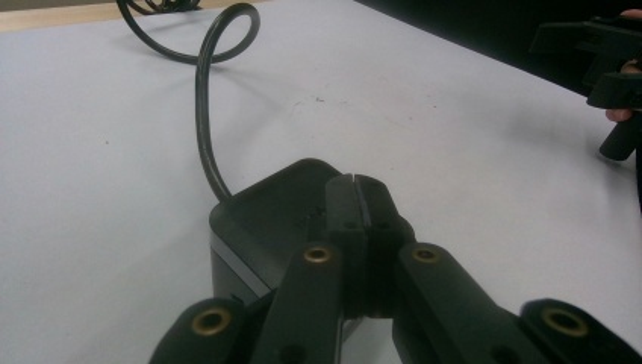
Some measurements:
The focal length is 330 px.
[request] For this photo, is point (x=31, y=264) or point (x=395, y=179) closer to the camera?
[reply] point (x=31, y=264)
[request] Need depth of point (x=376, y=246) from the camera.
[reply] 79 millimetres
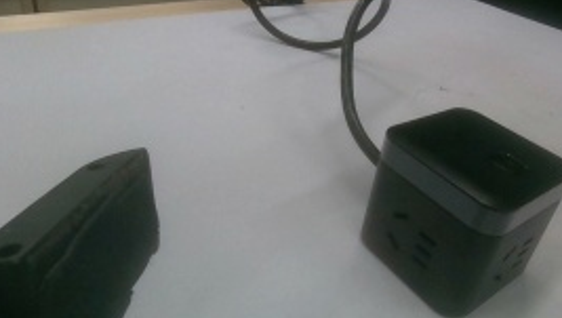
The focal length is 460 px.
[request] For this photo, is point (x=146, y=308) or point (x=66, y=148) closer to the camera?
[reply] point (x=146, y=308)
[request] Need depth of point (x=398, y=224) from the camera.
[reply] 182 millimetres
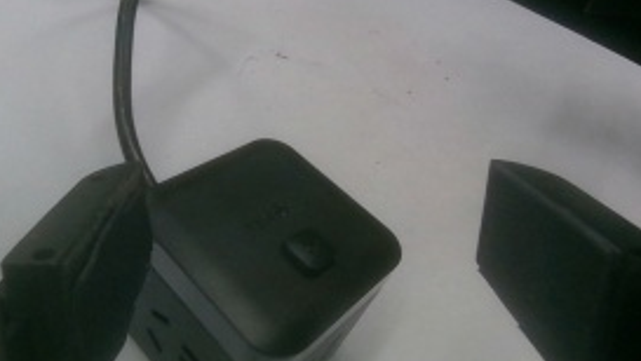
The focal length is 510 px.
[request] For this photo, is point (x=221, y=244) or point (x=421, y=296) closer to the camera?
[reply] point (x=221, y=244)
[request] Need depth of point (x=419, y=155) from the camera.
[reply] 290 millimetres
